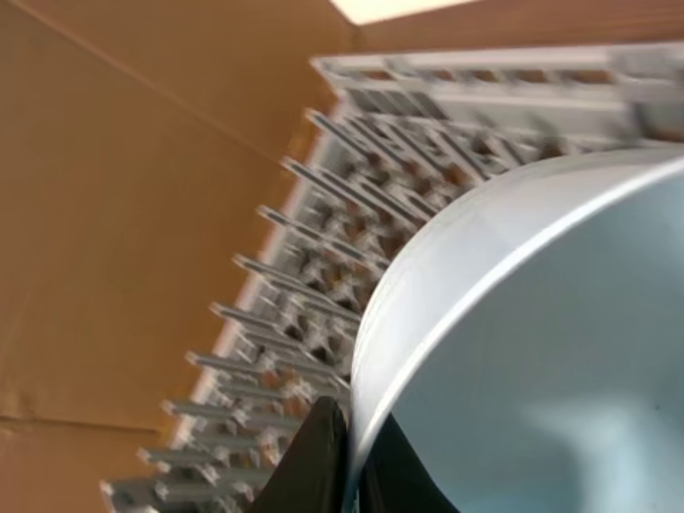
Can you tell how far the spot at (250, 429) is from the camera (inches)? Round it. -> 18
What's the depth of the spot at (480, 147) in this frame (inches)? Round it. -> 16
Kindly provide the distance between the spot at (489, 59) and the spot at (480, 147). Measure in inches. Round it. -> 3
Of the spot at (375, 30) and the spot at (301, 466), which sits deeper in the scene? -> spot at (375, 30)
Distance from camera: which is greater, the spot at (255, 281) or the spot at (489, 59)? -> spot at (255, 281)
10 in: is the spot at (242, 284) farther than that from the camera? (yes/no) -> yes
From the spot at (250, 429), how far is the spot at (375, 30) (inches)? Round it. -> 20
